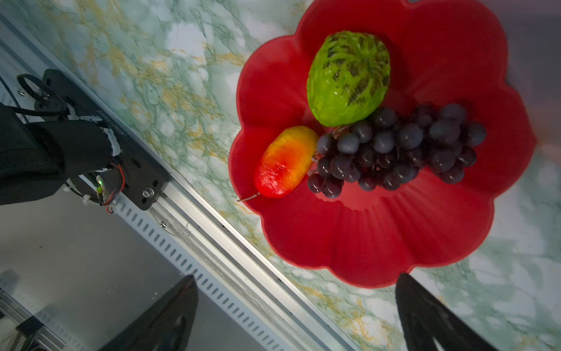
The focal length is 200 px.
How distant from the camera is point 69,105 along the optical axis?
27.3 cm

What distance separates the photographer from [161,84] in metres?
0.252

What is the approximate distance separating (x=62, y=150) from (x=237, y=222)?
0.660ft

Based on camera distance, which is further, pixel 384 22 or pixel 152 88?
pixel 152 88

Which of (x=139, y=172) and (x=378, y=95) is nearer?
(x=378, y=95)

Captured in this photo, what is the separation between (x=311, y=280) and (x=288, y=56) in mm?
262

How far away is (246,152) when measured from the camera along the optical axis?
208 millimetres

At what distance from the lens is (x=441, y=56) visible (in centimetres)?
15.7

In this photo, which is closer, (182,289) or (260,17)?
(182,289)

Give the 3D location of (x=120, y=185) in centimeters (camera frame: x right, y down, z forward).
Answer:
(-21.6, 1.2, 28.7)

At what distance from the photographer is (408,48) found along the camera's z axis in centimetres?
16.5

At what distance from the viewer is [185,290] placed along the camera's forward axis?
0.093m

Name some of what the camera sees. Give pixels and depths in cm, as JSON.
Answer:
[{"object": "black mounting plate", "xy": [140, 178], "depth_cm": 28.6}]

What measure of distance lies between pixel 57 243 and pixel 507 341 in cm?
69.2

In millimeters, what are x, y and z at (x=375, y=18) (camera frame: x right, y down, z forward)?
(76, -117, 154)

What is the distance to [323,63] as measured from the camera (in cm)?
14.6

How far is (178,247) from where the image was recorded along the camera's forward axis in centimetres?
31.9

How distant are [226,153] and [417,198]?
0.229m
